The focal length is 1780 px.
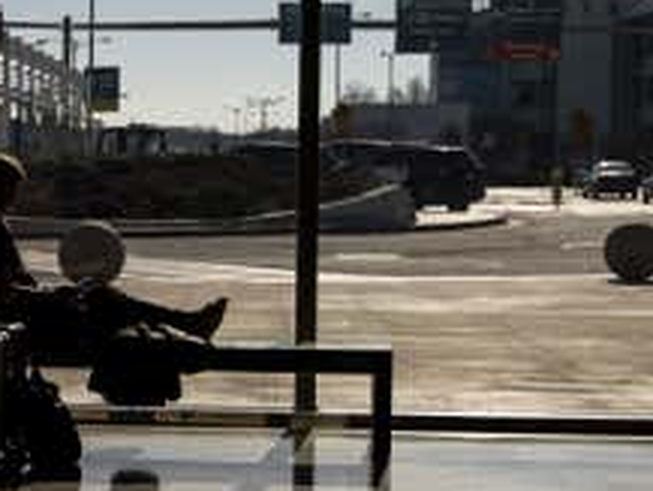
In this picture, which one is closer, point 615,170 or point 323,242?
point 323,242

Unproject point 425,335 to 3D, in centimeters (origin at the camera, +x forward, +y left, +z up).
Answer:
(1612, -87, -80)

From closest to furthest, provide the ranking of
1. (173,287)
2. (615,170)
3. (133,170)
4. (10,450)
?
(10,450) → (173,287) → (133,170) → (615,170)

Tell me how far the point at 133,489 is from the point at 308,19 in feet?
11.2

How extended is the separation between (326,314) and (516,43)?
17623 mm

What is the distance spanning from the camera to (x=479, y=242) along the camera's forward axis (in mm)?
32213

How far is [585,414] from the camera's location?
10954mm

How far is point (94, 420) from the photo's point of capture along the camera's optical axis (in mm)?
10538

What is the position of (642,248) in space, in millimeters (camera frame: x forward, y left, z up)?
(23207, -3936, -37)

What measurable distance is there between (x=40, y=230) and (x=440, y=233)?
31.8 feet

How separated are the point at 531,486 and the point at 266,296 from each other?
10785 millimetres

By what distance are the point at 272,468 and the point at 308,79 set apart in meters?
2.49

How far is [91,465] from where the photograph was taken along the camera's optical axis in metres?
9.13

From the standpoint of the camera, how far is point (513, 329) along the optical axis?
54.5 ft

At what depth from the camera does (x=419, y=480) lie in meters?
9.05

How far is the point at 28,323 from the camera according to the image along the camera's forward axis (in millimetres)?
9166

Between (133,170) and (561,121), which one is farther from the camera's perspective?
(561,121)

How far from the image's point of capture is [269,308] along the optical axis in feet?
59.8

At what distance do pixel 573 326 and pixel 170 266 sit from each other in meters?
7.78

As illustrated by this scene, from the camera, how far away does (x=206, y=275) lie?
22.3 meters

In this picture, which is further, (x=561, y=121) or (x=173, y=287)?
(x=561, y=121)

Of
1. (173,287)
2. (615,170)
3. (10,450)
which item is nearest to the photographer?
(10,450)

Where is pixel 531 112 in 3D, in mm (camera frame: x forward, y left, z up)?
(46895, -5189, 3400)
